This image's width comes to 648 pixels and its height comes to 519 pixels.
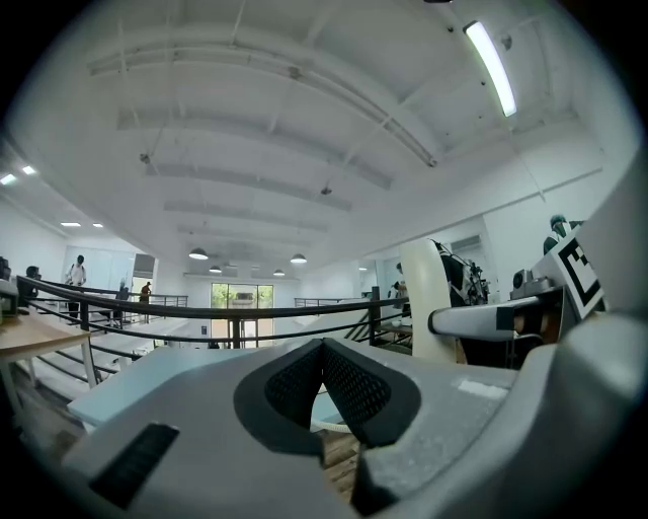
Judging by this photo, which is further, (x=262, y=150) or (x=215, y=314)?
(x=262, y=150)

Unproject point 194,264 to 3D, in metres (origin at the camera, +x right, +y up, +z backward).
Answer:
(-5.914, -0.213, -5.800)

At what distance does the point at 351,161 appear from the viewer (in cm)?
291.6

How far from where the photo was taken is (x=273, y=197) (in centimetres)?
402.5

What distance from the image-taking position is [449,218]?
241.9 cm

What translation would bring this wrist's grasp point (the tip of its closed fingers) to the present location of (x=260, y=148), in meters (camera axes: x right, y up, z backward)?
(-1.249, 2.235, -2.384)

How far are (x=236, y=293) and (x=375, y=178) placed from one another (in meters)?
6.90

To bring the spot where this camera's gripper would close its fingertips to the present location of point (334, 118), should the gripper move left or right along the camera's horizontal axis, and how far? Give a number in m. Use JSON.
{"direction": "right", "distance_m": 0.167}

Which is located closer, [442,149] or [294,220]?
[442,149]

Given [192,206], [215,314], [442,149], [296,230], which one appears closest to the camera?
[215,314]

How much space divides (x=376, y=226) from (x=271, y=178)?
2.97 metres

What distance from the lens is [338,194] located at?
411.2 centimetres

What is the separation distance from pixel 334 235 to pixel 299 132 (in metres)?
3.68

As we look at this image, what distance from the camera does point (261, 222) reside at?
4.96 m

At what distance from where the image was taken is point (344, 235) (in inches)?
199.37

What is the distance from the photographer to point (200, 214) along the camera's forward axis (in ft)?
12.97

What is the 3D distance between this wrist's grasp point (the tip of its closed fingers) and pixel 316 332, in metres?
1.44

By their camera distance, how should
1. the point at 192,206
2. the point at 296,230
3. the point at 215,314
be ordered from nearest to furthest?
the point at 215,314 < the point at 192,206 < the point at 296,230

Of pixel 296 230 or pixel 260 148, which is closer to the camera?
pixel 260 148

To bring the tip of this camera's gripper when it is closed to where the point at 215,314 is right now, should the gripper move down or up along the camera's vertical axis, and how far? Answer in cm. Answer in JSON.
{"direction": "down", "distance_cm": 36.4}

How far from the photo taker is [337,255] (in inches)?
208.45

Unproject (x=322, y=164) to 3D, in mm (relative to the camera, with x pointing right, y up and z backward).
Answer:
(-31, 2012, -2944)

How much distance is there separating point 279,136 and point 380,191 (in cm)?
282.7

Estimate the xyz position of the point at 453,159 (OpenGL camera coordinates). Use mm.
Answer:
(2553, 1976, -2163)

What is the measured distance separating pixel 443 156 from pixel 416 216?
1.40m

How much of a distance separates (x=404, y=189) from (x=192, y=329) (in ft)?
31.69

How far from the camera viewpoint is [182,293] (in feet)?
17.74
